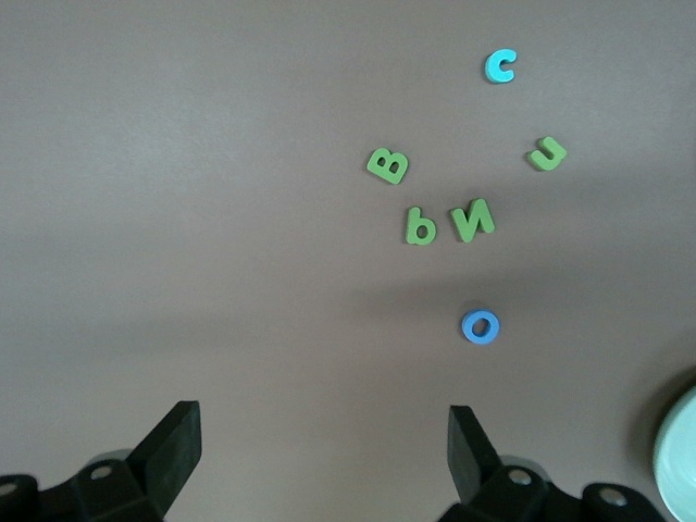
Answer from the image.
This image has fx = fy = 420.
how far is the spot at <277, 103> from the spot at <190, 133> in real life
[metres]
0.079 m
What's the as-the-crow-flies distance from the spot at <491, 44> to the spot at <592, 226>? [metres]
0.183 m
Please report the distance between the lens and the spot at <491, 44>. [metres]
0.345 m
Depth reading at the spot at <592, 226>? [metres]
0.379 m
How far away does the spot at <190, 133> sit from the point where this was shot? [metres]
0.358 m
